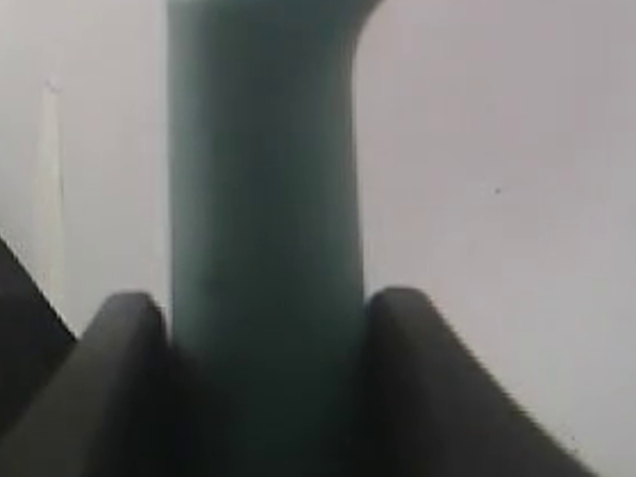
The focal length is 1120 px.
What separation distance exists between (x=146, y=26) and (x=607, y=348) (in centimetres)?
18.3

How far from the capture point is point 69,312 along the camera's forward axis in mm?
406

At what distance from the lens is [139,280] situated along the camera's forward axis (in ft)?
1.22

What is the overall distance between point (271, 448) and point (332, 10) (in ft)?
0.13

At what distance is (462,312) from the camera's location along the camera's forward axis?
0.28 m

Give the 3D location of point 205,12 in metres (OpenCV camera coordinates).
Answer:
(-0.010, -0.021, 0.102)

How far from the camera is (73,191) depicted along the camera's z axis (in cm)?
39.6

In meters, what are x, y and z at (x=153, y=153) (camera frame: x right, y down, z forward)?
(-0.053, -0.027, 0.361)

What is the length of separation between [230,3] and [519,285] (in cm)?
17.4

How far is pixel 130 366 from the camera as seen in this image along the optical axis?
0.321 ft

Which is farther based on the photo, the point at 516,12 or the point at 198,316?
the point at 516,12

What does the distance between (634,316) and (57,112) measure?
0.762 feet

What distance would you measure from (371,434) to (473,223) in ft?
0.58

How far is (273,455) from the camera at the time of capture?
3.45 inches

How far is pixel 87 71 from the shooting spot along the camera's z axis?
38.4cm

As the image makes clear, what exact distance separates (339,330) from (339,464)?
0.067 ft

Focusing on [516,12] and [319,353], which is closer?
[319,353]

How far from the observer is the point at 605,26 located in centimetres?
23.9

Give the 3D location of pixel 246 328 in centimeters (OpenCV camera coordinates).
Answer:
(-0.7, 0.8, 10.4)

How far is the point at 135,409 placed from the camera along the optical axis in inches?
3.63
